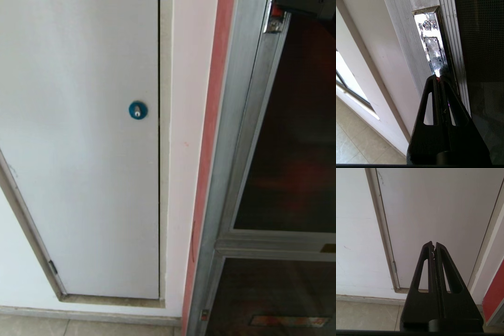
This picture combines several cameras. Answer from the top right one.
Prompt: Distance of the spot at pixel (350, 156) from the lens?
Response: 181.8 centimeters

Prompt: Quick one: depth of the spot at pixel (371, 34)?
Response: 63.2 centimeters

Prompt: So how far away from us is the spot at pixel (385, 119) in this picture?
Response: 119.7 centimeters

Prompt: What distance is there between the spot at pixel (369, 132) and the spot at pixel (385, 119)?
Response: 101.1 centimeters

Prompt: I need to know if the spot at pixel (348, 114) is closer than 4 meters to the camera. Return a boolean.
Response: true

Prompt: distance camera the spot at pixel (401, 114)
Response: 95.9 centimeters

